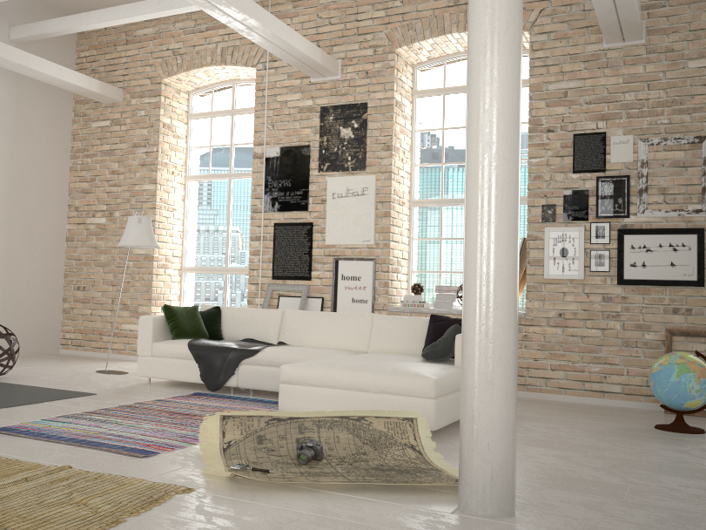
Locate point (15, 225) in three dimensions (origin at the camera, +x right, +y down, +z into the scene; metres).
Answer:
(-4.39, -0.51, 9.62)

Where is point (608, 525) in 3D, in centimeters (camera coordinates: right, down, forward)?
(106, 109, 349)

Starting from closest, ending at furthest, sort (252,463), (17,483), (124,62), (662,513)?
(17,483) < (662,513) < (252,463) < (124,62)

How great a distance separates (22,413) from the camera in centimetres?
530

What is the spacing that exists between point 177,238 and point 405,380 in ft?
19.5

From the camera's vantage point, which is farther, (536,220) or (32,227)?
(32,227)

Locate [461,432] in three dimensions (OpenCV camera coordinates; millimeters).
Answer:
(470, 737, 3550)

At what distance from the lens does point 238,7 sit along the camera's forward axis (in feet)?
22.7

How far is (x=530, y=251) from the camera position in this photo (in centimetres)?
818

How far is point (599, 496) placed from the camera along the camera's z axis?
4.02 m

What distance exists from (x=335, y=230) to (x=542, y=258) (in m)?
2.25

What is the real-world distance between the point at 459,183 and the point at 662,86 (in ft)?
7.58

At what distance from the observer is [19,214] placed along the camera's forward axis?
31.8 ft

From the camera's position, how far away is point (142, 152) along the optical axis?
1008cm

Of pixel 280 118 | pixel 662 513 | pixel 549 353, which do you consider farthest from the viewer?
pixel 280 118

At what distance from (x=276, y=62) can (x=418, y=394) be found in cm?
549

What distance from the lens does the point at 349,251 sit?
890 cm

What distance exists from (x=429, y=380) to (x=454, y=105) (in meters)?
4.87

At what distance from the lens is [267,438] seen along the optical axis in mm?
4545

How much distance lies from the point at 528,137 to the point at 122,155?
528 centimetres

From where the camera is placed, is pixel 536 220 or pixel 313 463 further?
pixel 536 220

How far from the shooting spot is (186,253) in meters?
10.5

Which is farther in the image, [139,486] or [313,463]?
[313,463]
